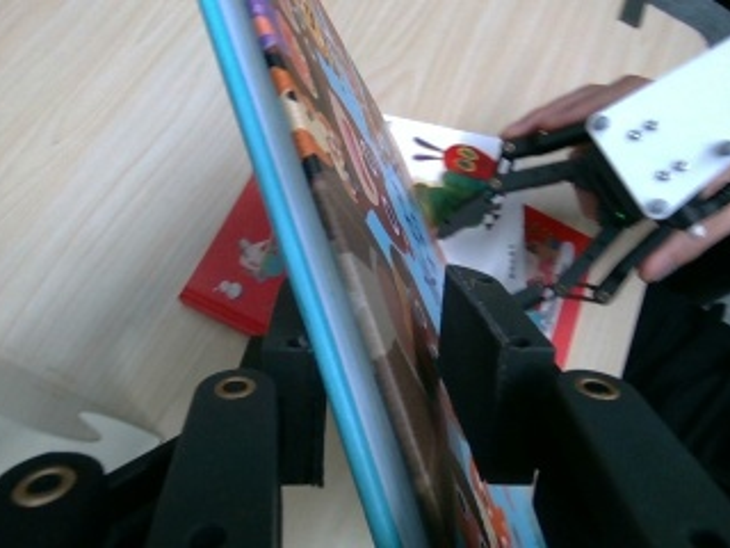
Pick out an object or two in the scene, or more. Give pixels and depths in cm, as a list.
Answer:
- white page (496, 234): 34.6 cm

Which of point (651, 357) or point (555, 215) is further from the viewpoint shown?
point (651, 357)

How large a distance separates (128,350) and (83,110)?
17.1cm

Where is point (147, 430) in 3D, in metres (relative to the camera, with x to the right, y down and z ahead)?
(-0.126, 0.090, 0.279)

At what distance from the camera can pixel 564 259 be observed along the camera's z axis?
14.28 inches

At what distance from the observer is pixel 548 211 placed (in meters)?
0.386

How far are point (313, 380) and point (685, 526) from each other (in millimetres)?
48

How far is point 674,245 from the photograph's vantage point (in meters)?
0.268

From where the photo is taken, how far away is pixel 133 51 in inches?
13.84

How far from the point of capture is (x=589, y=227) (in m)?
0.391

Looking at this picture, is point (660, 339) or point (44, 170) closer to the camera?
point (44, 170)

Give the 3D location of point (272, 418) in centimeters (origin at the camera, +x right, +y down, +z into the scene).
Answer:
(-1.2, 1.9, 6.4)

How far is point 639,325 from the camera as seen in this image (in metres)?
0.479

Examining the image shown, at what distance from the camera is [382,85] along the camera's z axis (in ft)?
1.279

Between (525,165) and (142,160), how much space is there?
27.6cm

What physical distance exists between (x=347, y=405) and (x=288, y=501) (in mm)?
250

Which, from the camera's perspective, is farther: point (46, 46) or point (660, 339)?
point (660, 339)

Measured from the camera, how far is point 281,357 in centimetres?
7.5
